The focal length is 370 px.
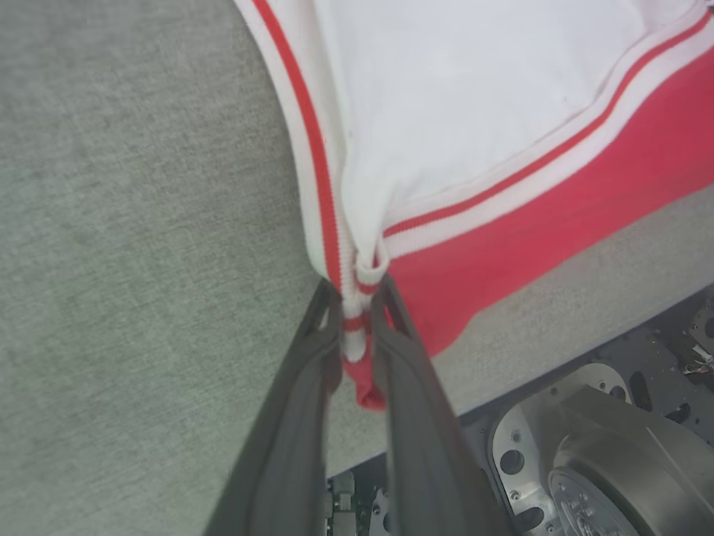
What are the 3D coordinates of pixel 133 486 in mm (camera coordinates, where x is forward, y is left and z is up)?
(127, 77, -75)

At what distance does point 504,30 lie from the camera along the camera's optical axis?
114 millimetres

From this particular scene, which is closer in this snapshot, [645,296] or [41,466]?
[41,466]

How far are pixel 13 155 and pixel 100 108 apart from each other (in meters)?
0.028

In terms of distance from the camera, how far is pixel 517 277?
0.132m

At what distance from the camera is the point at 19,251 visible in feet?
0.351

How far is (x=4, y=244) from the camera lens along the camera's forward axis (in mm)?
106

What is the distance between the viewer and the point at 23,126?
0.102 metres

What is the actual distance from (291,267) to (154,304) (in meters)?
0.044

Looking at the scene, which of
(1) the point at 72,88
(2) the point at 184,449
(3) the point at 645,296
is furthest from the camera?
(3) the point at 645,296

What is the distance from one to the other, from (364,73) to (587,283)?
0.399 ft

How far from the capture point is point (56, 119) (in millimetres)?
103

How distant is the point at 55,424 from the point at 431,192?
14.2 cm

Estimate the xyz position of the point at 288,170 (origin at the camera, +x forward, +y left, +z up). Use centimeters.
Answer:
(11.6, 2.2, 3.1)

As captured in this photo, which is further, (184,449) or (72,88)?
(184,449)

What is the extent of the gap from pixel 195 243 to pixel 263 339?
0.038 metres

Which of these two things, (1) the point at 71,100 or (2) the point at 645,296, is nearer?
(1) the point at 71,100

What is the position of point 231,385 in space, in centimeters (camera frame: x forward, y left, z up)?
(12.6, 4.2, -4.0)

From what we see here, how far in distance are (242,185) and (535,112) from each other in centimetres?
10.1

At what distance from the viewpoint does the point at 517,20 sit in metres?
0.116

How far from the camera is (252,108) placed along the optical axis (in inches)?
4.37

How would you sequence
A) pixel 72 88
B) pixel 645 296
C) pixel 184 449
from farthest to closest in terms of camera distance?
pixel 645 296, pixel 184 449, pixel 72 88

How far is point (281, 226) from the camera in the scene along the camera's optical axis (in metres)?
0.119
